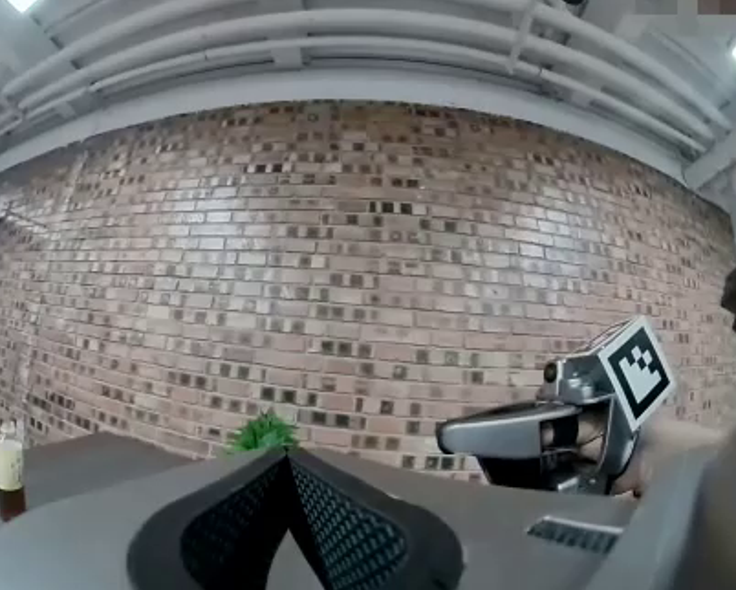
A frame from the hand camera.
[request] Tell me the distance from the camera to the spot at pixel (491, 361). Reply in plain English.
[reply] I'd say 96.5 cm.
[request] what's the real distance the spot at pixel (141, 431) to the spot at pixel (491, 361)
Reply in plain English.
[reply] Somewhere around 132.7 cm.
[request] Find the real distance, not the image one, between the spot at pixel (55, 411) and the spot at pixel (313, 328). Reply in plain English.
[reply] Roughly 130.6 cm in a straight line.
[request] Next, the distance between the spot at pixel (372, 211) and the spot at pixel (86, 308). Reply in plain English.
[reply] Estimated: 132.3 cm.
[request] From the viewpoint of this shot, is the spot at pixel (196, 255) under 50 cm away? Yes or no?
[reply] no
[request] How far from the camera would you say the spot at pixel (313, 328) is? Reply in plain English.
[reply] 92.2 cm or so.
[request] What's the range from the camera to the spot at pixel (55, 411)? Reply in plain English.
[reply] Approximately 68.5 cm.
